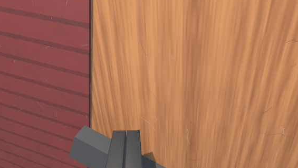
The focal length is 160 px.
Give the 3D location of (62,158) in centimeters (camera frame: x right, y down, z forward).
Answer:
(-10.0, 8.6, 18.6)

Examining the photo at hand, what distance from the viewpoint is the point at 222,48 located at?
0.347 ft

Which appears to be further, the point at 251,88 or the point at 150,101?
the point at 150,101

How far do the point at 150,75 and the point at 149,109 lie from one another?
3.0 centimetres

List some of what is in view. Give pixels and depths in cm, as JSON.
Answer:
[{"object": "block", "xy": [96, 151], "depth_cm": 14.3}]

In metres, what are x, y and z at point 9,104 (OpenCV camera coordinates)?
(-0.149, 0.022, 0.169)

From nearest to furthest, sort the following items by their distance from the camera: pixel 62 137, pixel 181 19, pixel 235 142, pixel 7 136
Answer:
pixel 181 19 → pixel 235 142 → pixel 62 137 → pixel 7 136

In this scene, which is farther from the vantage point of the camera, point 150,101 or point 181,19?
point 150,101

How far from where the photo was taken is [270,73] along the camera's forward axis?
0.348ft

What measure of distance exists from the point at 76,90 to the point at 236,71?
125 mm

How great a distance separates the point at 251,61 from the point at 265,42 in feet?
0.042

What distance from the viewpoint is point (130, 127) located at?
0.148 metres

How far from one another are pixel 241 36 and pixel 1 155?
30.5 cm

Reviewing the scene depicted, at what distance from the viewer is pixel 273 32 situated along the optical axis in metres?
0.097

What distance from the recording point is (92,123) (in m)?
0.157

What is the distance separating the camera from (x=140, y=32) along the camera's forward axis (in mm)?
112

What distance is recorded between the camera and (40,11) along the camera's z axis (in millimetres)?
118

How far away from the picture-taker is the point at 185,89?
0.401ft
